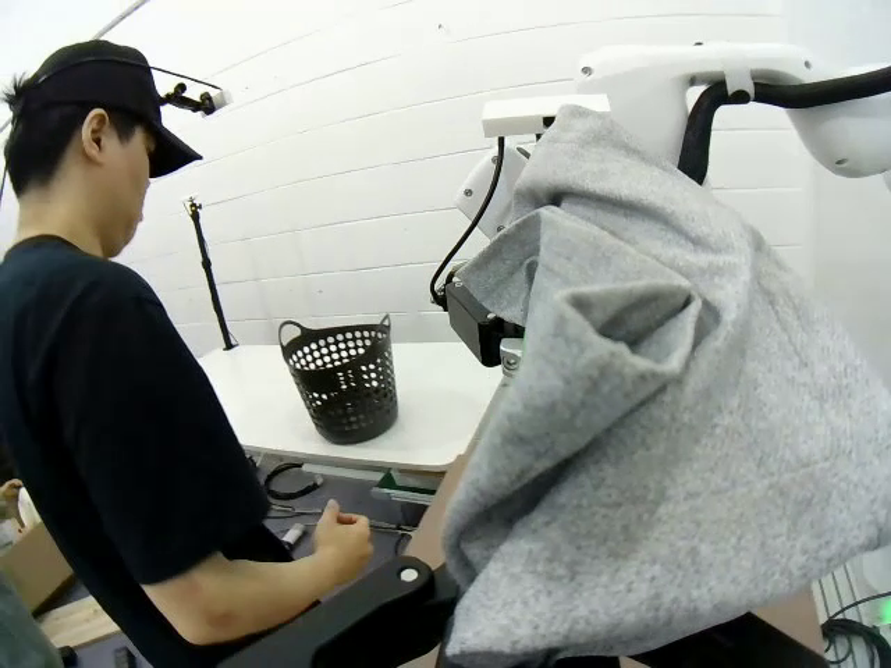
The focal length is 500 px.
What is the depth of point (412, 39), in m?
1.524
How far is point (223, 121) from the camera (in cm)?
184.7
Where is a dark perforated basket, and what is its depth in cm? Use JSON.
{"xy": [354, 382], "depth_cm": 97.5}
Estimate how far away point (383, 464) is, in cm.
95.7
